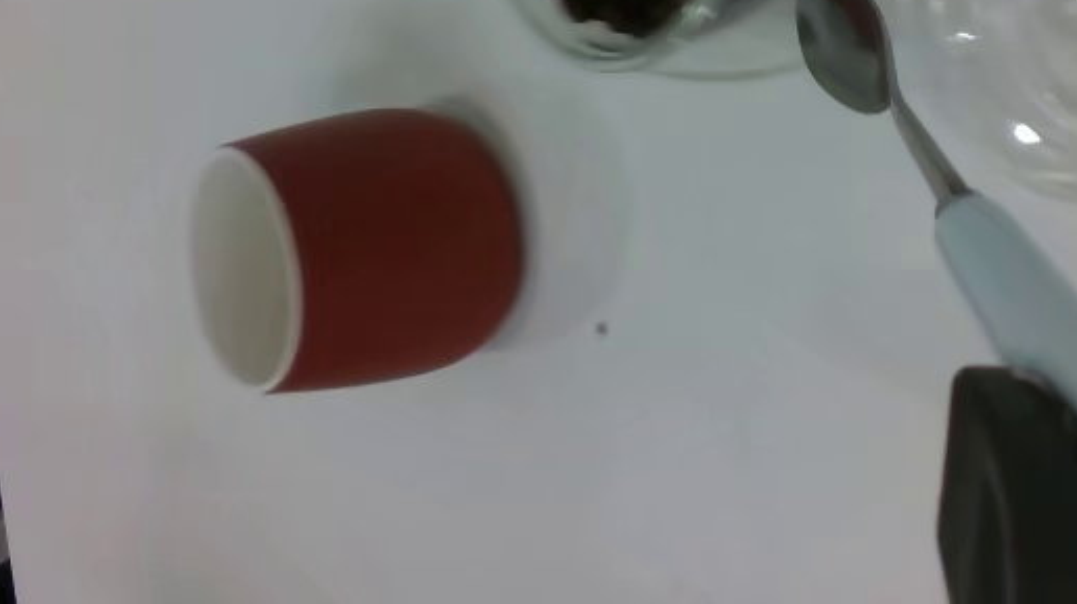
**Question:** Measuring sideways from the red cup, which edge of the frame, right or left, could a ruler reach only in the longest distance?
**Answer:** Right.

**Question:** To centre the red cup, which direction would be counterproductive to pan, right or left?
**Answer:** Right.

